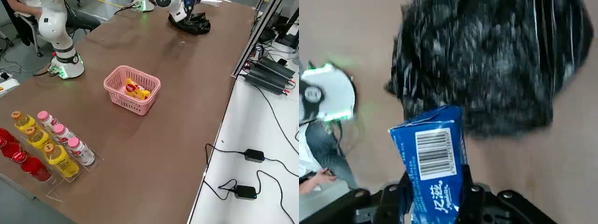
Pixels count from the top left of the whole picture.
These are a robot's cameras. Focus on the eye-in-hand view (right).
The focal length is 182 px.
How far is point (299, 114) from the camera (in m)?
0.46
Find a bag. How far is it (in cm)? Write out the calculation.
Pixel: (486, 60)
Endpoints: (391, 68), (578, 68)
Apparent size = 578 - 391 = 187 px
True size: about 35.9 cm
Distance = focal length * true size / apparent size = 182 * 35.9 / 187 = 34.9 cm
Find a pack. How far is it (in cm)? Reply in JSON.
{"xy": [432, 164], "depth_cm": 12.2}
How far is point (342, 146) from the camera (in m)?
0.73
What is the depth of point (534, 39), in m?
0.28
